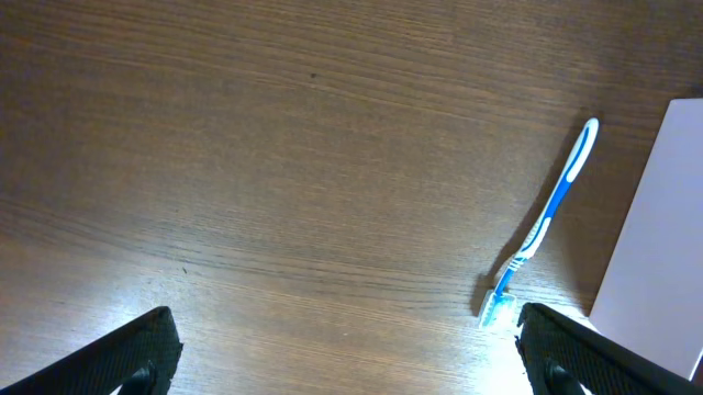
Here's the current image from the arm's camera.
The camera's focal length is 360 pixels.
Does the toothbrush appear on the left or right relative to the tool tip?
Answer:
right
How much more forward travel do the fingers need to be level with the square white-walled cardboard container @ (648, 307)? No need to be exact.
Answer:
0.11 metres
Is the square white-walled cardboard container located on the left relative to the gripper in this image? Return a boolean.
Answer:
false
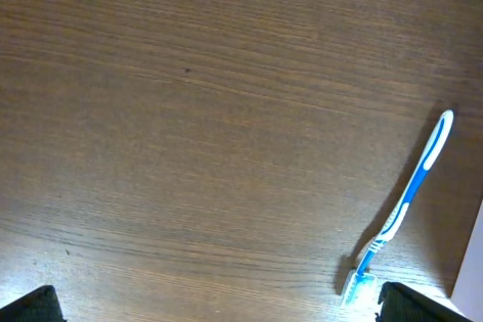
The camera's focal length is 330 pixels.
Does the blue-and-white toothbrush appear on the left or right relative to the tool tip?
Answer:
right
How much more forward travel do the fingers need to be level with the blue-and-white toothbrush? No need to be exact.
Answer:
0.16 metres
